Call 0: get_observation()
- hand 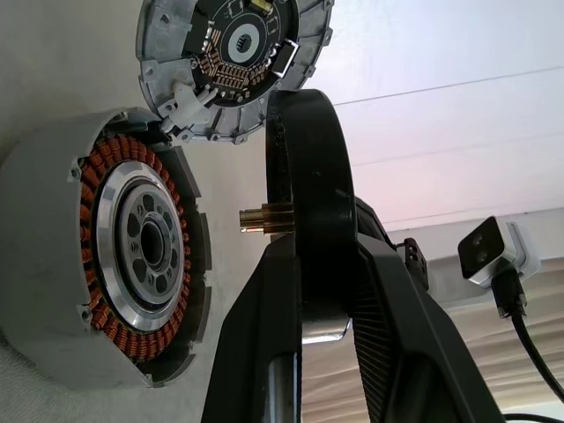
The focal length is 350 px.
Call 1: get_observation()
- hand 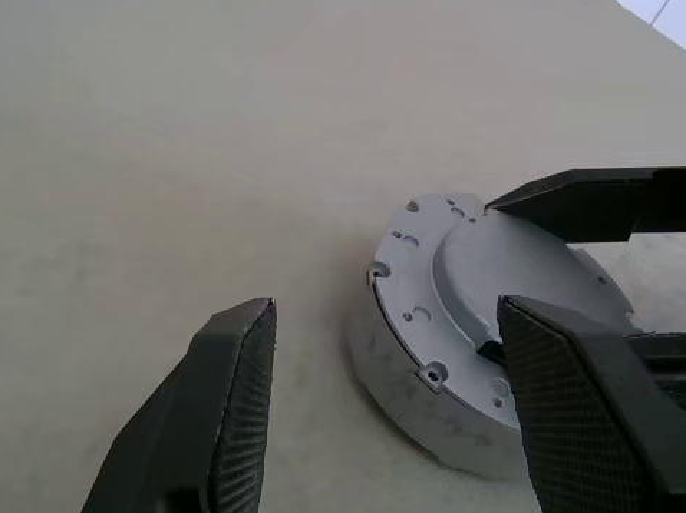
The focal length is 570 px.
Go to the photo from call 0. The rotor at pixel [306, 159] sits 3.3 in from the camera.
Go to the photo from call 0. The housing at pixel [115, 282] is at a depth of 4.1 in.
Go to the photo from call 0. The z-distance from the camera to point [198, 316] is 6.3 in.
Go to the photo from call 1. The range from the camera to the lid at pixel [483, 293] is 6.4 in.
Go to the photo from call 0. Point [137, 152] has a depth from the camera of 4.9 in.
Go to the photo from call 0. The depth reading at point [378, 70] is 32.5 in.
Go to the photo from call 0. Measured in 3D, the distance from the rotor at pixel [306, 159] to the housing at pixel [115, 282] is 2.7 in.
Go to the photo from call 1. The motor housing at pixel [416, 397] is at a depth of 6.0 in.
